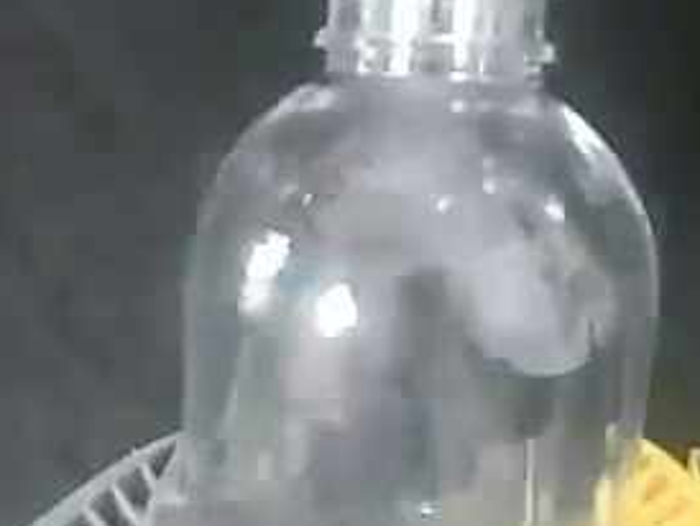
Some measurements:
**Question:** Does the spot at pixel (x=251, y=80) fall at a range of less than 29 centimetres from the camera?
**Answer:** yes

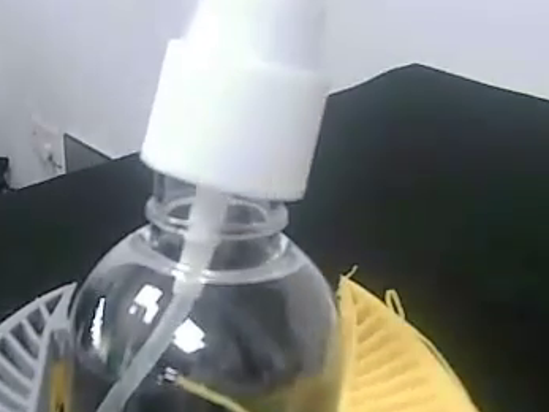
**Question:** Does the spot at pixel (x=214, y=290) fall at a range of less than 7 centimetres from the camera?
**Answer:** no

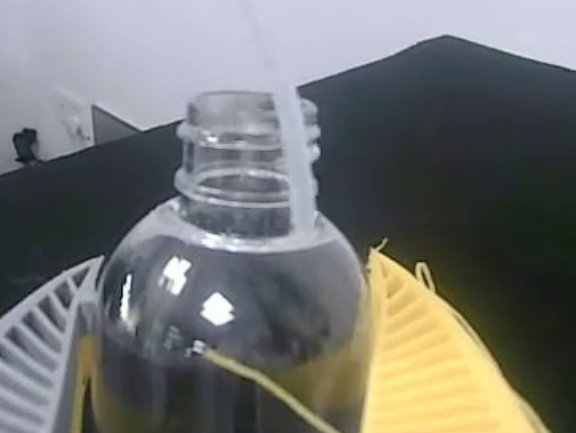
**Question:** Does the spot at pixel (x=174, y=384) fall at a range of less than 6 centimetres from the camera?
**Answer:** no

